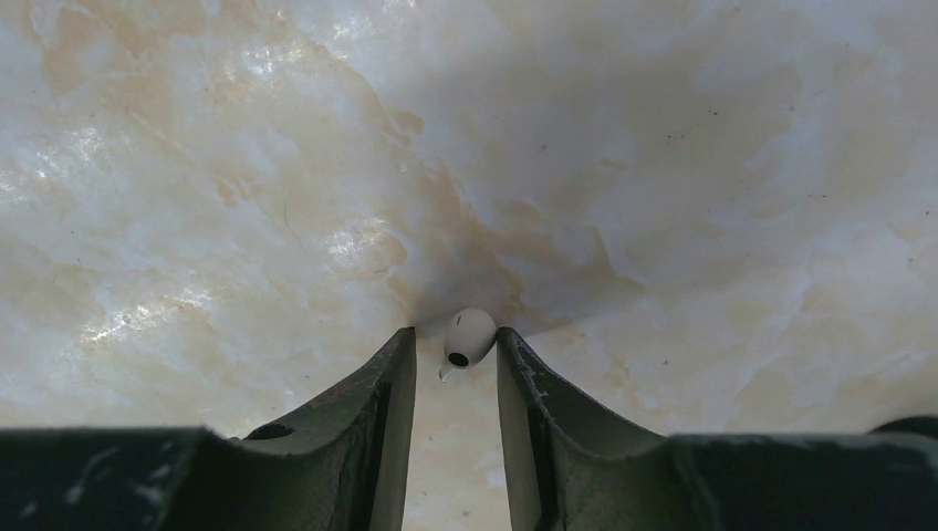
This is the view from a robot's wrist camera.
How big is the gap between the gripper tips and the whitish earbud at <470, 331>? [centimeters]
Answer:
0.6 cm
